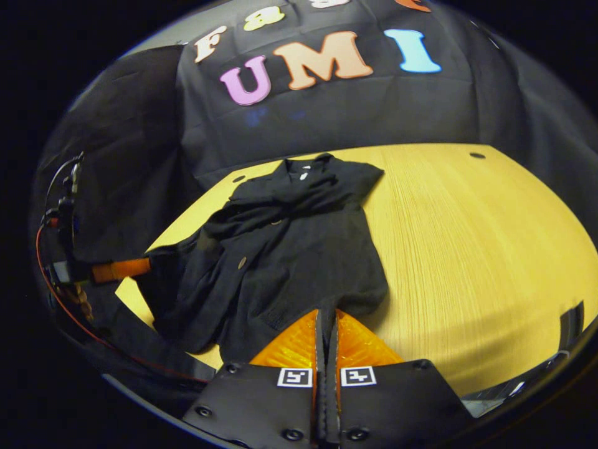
Give me the depth of pixel (x=411, y=313).
Answer:
17.3 centimeters
Estimate depth: pixel (x=397, y=308).
Answer:
18.4 centimeters
Is pixel (x=428, y=378) set back farther from the camera than pixel (x=320, y=258)?
Answer:
Nope
Verify: pixel (x=470, y=268) has smaller depth from the camera than pixel (x=369, y=183).
Answer:
Yep
Tell me the distance from the viewpoint to pixel (x=381, y=154).
Answer:
60.3 centimeters
